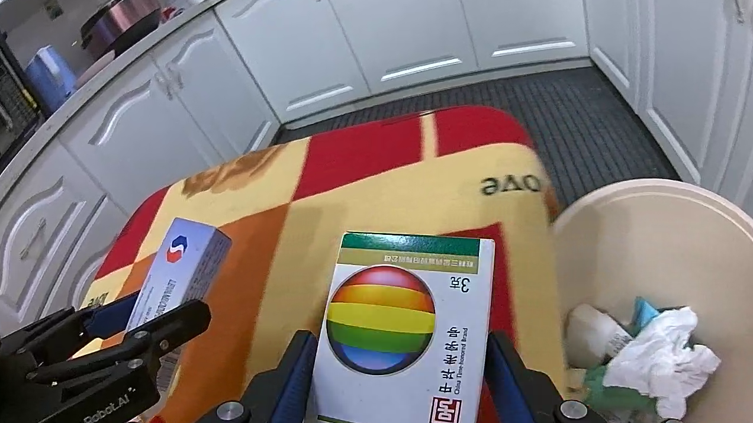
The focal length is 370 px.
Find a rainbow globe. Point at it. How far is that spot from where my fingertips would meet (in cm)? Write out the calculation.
Where the fingertips would meet: at (397, 348), depth ≈ 12.9 cm
Rainbow globe: at (379, 319), depth ≈ 10.5 cm
Forward = object depth − fingertip depth = 10.5 − 12.9 = -2.4 cm
Right of the fingertips ≈ -0.6 cm
Down from the fingertips ≈ -1.6 cm
Distance = √(forward² + right² + down²) = √((-2.4)² + (-0.6)² + (-1.6)²) = 2.9 cm
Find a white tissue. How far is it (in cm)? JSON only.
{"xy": [655, 365], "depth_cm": 32.0}
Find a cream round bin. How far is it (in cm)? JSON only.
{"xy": [668, 242], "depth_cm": 30.9}
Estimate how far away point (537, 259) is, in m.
0.215
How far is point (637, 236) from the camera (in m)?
0.323
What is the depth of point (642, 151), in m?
0.861
